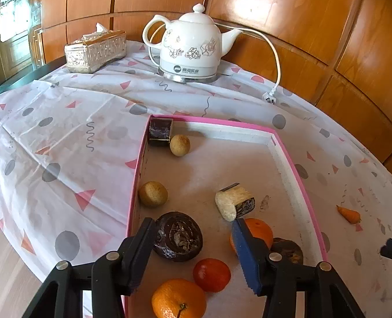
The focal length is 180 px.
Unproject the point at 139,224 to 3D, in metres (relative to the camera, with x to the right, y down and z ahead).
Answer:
(-0.053, 0.061, 0.152)

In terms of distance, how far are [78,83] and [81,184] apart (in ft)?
1.017

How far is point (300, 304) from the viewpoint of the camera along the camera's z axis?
0.112 m

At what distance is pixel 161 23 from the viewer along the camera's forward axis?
42.8 centimetres

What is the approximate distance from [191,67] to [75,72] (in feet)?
1.131

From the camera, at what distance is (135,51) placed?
497 mm

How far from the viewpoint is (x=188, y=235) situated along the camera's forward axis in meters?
0.132

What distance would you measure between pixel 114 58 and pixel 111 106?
289 mm

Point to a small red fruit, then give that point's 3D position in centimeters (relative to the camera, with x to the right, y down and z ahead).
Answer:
(212, 274), at (1.3, 8.6, 11.3)

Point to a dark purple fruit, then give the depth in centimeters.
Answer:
(178, 236), 12.9 centimeters

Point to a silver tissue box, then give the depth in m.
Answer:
[95,51], 0.356 m

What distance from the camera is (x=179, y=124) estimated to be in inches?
9.35

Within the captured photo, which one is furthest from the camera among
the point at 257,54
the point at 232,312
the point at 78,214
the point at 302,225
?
the point at 257,54

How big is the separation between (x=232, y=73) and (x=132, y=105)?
1.000ft

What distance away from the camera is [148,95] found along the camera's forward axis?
1.015ft

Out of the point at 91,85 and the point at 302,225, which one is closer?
the point at 302,225

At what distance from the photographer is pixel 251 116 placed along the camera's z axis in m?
0.316

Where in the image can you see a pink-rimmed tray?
(294, 174)

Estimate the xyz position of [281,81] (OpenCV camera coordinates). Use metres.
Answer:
(0.241, -0.226, 0.432)

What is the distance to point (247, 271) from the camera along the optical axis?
0.240 feet

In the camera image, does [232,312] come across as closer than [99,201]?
Yes

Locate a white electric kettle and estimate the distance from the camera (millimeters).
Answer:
(192, 51), 330 millimeters
